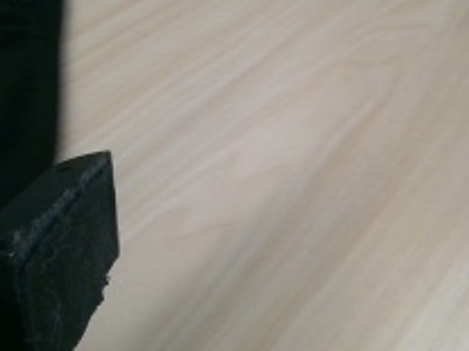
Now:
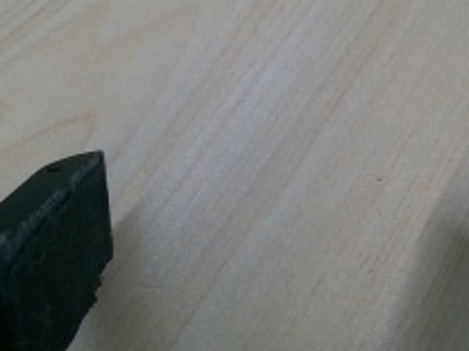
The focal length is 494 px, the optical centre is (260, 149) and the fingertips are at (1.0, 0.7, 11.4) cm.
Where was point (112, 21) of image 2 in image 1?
[241, 167]
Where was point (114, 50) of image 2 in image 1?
[242, 186]
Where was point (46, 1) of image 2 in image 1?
[204, 146]
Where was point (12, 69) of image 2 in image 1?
[187, 187]
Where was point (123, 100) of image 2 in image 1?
[248, 217]
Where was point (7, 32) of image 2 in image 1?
[184, 163]
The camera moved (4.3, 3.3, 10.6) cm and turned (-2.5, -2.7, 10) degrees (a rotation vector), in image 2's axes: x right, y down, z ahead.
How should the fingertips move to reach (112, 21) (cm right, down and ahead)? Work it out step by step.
Match in image 1: (241, 167)
Lens distortion: small
Corrected for the turn = (241, 167) rotated by (2.5, 2.7, -10) degrees = (266, 147)
Parallax in x = 266 - 112 = 154 px
Pixels from centre = 266 - 260 = 6 px
Depth = (focal length * move right - pixels from centre * move ahead) / parallax = (494 * 4.3 - 6 * 10.6) / 154 = (2124.2 - 63.6) / 154 = 2060.6 / 154 = 13.4 cm
Right of the camera = (x - centre x) * depth / focal length = (112 - 260) * 13.4 / 494 = -4.0 cm
Down from the camera = (y - centre y) * depth / focal length = (21 - 149) * 13.4 / 494 = -3.5 cm
Offset = (right, down, depth) - fingertips = (-4.0, -3.5, 13.4) - (1.0, 0.7, 11.4) = (-5.0, -4.2, 2.0) cm
Would closing now pinch that exact spot? no
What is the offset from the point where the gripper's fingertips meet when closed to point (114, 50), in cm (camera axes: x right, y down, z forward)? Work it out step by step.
Match in image 1: (242, 186)
Lens distortion: small
Corrected for the turn = (242, 186) rotated by (2.5, 2.7, -10) degrees = (270, 165)
Parallax in x = 270 - 114 = 156 px
Pixels from centre = 270 - 260 = 10 px
Depth = (focal length * move right - pixels from centre * move ahead) / parallax = (494 * 4.3 - 10 * 10.6) / 156 = (2124.2 - 106) / 156 = 2018.2 / 156 = 12.9 cm
Right of the camera = (x - centre x) * depth / focal length = (114 - 260) * 12.9 / 494 = -3.8 cm
Down from the camera = (y - centre y) * depth / focal length = (50 - 149) * 12.9 / 494 = -2.6 cm
Offset = (right, down, depth) - fingertips = (-3.8, -2.6, 12.9) - (1.0, 0.7, 11.4) = (-4.8, -3.3, 1.5) cm
Would closing now pinch that exact spot? no
